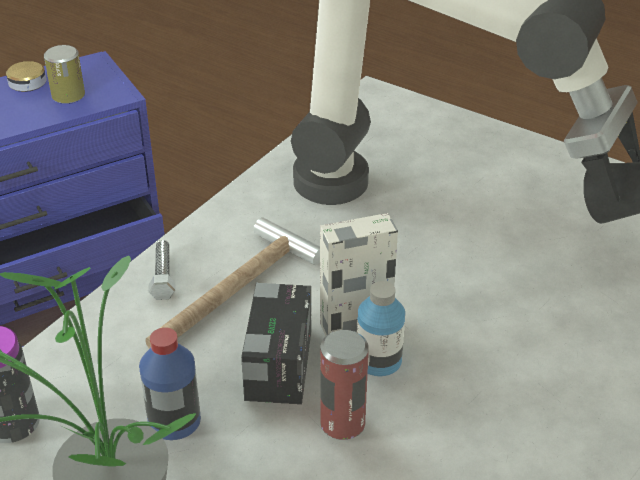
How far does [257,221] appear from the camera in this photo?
4.814 ft

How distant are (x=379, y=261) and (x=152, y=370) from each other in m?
0.309

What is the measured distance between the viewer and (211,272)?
4.656ft

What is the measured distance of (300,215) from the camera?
1520 millimetres

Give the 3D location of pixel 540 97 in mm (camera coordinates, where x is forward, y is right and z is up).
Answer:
(3460, 747, 483)

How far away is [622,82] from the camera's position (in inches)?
139.26

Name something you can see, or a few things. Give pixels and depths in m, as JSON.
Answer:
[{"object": "can", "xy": [343, 384], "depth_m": 1.124}, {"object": "box", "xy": [277, 343], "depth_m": 1.204}]

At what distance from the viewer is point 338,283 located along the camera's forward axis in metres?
1.255

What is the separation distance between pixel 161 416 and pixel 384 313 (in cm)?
28.6

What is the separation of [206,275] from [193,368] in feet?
0.929

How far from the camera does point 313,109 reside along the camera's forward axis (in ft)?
4.841

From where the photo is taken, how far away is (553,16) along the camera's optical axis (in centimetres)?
121.2

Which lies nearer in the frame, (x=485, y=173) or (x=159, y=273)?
(x=159, y=273)

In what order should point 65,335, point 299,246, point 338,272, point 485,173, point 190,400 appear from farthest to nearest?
point 485,173 → point 299,246 → point 338,272 → point 190,400 → point 65,335

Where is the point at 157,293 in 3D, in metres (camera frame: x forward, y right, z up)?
(1.365, -0.217, -0.072)

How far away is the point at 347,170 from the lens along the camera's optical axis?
5.045 feet

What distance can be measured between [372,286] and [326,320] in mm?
107
